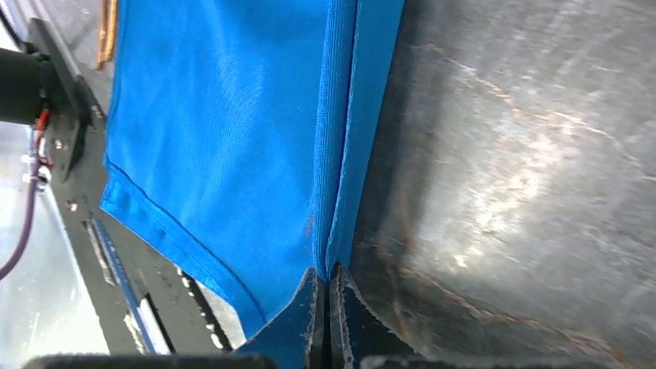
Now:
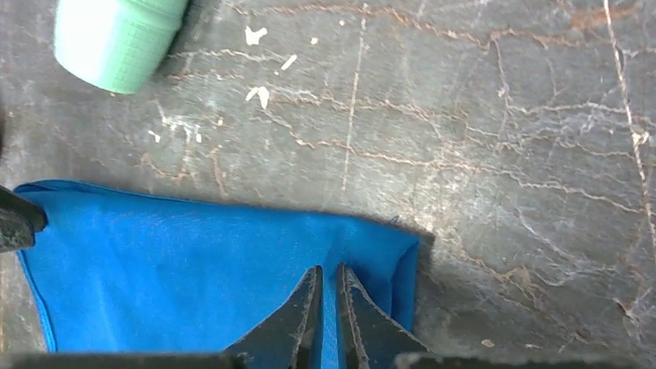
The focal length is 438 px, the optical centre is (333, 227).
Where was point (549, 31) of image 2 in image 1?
out of view
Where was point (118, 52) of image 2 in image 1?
out of view
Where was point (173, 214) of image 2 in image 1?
out of view
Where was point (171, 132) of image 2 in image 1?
out of view
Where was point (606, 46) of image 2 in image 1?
out of view
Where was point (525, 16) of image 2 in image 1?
out of view
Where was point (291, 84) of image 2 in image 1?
out of view
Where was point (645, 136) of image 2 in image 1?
out of view
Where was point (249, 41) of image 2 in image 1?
out of view
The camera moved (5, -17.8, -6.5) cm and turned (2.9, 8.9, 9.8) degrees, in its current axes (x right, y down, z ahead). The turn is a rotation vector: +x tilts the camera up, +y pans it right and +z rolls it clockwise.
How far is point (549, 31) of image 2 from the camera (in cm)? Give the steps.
Match in image 1: out of view, so can't triangulate
Depth ≈ 11.6 cm
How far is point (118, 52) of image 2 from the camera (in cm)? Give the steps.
Match in image 1: out of view, so can't triangulate
Depth ≈ 17.6 cm
